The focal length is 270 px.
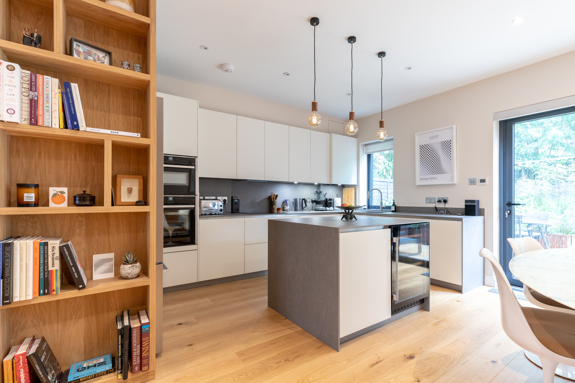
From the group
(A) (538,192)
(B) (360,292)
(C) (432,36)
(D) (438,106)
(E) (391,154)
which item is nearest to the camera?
(B) (360,292)

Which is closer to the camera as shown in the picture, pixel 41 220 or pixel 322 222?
pixel 41 220

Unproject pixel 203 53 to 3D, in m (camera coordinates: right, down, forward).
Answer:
(-0.93, -1.53, 2.98)

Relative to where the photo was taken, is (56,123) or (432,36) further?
(432,36)

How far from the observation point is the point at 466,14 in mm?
2264

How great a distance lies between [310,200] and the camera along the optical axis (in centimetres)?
495

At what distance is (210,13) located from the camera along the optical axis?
2.32 m

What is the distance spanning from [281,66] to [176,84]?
57.8 inches

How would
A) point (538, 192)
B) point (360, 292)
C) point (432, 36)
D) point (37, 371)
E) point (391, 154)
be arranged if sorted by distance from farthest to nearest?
point (391, 154)
point (538, 192)
point (432, 36)
point (360, 292)
point (37, 371)

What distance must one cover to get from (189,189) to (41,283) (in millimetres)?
1931

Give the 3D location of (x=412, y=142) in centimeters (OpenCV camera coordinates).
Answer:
(200, -79, 431)

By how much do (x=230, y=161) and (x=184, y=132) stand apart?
73cm

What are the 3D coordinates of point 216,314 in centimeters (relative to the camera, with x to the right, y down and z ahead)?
(-66, 115, 252)

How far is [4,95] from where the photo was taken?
4.06 ft

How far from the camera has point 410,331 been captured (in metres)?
2.20

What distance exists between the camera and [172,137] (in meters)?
3.15

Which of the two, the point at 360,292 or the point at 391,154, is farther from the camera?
the point at 391,154

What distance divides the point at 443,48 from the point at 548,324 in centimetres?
261

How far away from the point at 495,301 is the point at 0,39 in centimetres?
433

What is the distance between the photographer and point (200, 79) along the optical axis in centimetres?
364

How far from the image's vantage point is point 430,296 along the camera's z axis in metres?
2.87

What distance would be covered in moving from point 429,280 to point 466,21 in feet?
7.68

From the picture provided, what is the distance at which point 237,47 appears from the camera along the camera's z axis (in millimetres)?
2854
